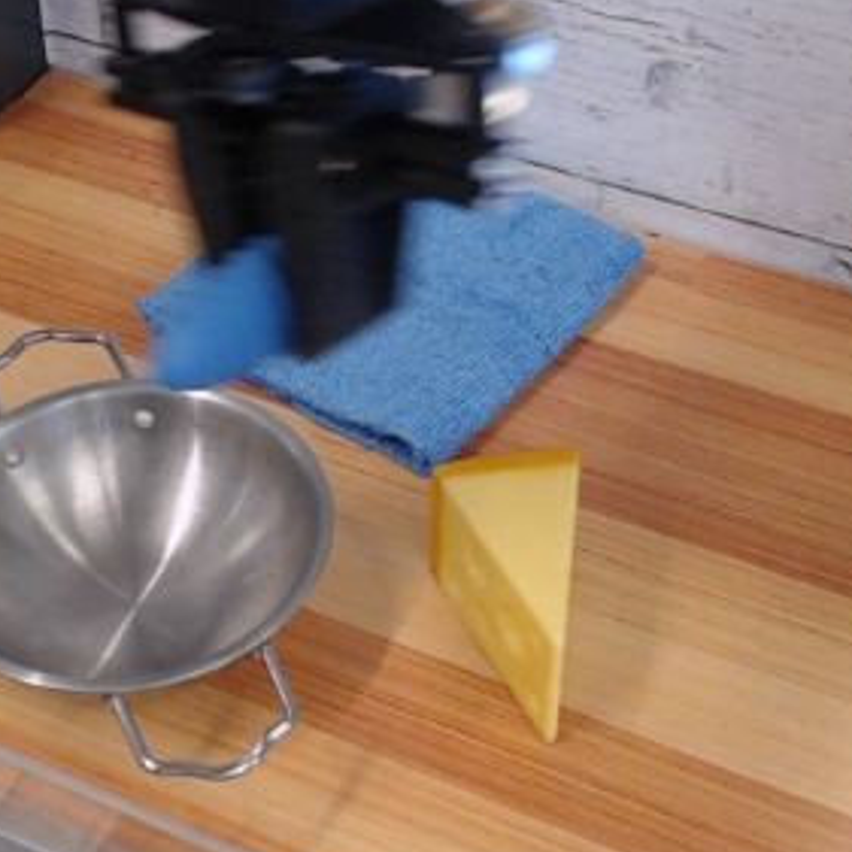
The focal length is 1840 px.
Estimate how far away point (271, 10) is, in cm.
32.6
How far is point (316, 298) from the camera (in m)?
0.351
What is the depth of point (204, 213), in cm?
36.2
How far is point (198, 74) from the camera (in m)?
0.354
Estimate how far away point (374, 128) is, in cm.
33.3
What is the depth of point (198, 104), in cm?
35.0
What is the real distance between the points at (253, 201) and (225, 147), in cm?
1.5
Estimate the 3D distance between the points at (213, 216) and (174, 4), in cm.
4.1
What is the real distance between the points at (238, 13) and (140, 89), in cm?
4.6
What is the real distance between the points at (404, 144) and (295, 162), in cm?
2.1
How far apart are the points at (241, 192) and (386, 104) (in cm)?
3.8
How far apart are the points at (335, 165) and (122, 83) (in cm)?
6.6
